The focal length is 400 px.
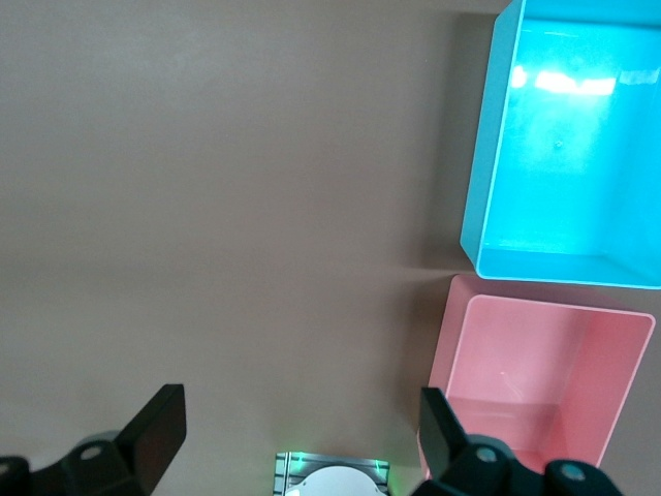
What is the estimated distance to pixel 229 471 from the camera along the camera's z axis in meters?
0.653

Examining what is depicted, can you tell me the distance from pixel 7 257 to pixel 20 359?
0.525 ft

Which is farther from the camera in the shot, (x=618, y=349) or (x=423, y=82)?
(x=618, y=349)

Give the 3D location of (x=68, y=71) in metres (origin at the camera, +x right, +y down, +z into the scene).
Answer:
(-0.321, -0.216, 0.481)

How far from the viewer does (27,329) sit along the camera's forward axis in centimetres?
57.7

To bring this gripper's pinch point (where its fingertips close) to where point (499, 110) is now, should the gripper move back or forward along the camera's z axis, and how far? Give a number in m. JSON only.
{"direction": "forward", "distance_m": 0.265}

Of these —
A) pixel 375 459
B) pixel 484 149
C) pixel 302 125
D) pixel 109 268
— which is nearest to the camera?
pixel 484 149

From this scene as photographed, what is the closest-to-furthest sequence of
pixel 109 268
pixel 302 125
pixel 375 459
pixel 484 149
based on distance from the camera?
pixel 484 149 → pixel 302 125 → pixel 109 268 → pixel 375 459

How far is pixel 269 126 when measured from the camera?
0.500 metres

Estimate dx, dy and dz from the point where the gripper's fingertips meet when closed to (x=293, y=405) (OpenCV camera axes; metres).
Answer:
(-0.050, 0.182, 0.454)

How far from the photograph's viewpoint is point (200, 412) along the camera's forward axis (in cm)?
62.0

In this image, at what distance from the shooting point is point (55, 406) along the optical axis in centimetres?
61.6

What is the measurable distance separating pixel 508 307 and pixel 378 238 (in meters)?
0.216

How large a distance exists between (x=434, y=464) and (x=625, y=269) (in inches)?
20.50

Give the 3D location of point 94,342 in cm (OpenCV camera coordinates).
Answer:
(-35.2, 13.7, 58.5)

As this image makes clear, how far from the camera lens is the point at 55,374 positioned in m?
0.600

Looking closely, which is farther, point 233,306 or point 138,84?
point 233,306

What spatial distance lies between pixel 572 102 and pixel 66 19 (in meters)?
0.621

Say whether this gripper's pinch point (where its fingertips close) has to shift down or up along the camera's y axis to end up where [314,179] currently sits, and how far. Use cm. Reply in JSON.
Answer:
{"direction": "up", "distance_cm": 15.1}

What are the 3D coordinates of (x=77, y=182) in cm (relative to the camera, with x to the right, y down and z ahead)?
(-33.3, -8.8, 51.8)

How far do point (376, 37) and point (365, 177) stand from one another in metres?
0.165

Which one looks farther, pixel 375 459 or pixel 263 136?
pixel 375 459

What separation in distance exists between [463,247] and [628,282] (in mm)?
192

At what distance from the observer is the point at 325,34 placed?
471 millimetres

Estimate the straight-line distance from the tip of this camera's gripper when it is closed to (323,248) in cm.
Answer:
38.7

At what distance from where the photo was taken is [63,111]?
0.493 m

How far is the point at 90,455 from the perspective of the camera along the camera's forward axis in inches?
4.08
